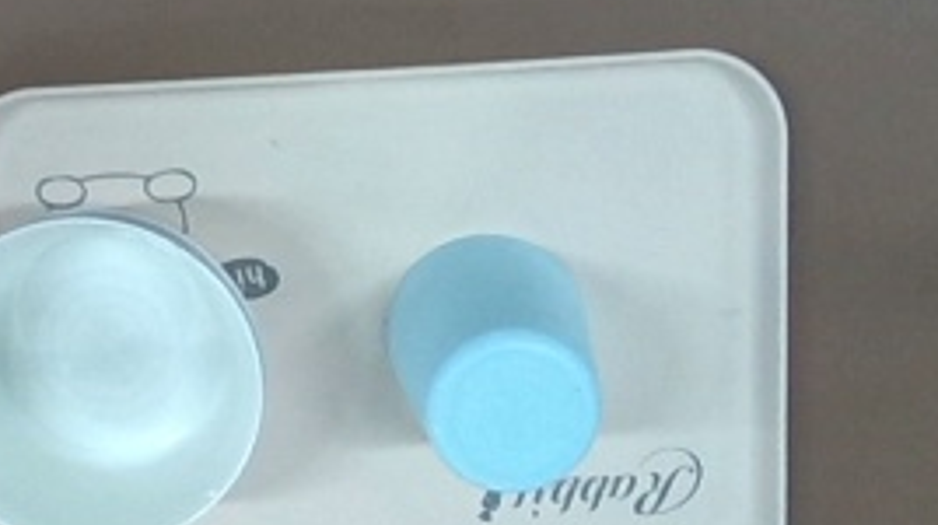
Question: Not the length, the width: how wide is the light blue cup? No need to be exact. Tell me briefly.
Answer: Approximately 6 cm.

